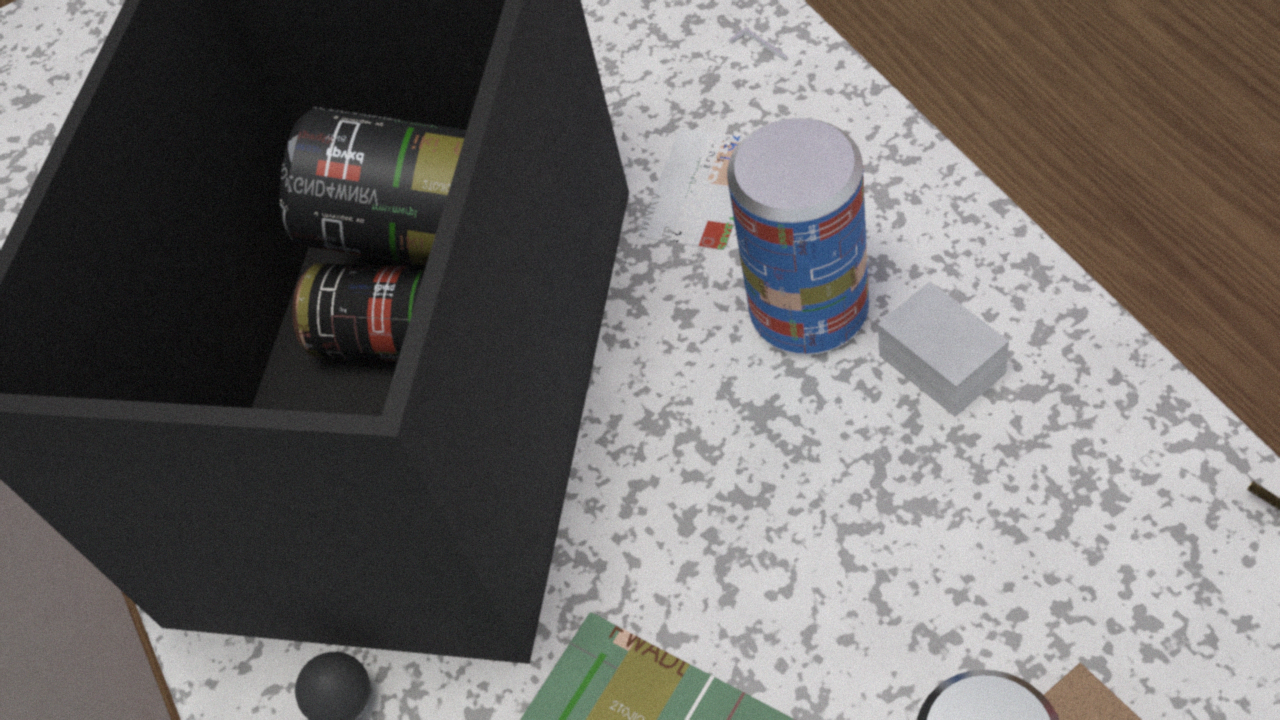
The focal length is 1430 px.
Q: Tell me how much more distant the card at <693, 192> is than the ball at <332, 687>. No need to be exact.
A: ~18 cm
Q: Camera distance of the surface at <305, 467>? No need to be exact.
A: ~56 cm
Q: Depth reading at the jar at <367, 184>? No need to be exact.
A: ~73 cm
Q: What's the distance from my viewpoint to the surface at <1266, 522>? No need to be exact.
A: ~68 cm
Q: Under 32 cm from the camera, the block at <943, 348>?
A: No
